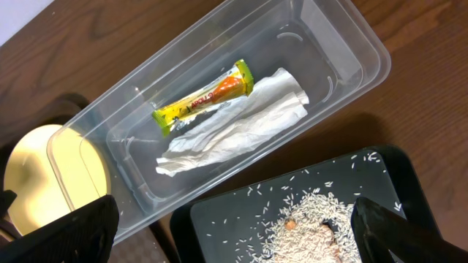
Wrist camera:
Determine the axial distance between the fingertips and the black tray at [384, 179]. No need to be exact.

15 centimeters

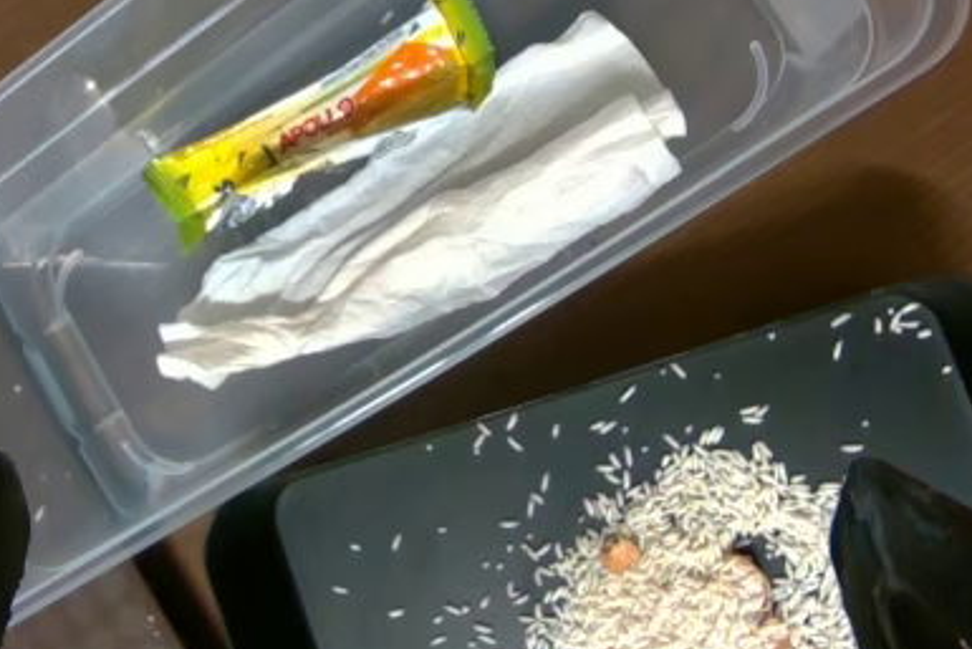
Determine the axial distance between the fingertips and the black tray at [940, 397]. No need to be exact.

15 centimeters

